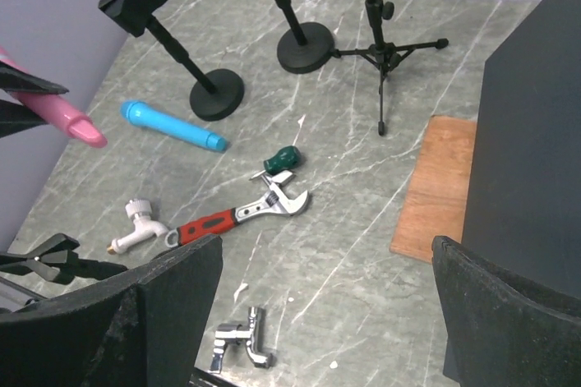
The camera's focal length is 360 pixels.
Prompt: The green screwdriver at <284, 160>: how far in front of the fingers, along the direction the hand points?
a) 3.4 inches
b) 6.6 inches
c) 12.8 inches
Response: c

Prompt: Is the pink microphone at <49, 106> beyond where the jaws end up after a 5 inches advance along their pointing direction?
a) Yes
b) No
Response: a

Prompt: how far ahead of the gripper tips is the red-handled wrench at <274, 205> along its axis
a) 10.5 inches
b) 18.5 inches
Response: a

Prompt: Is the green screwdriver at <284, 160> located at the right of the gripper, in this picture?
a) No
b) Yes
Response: a

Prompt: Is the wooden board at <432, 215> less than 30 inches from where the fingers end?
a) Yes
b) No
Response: a

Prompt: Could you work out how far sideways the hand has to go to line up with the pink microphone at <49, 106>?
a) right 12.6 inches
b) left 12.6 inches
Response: b

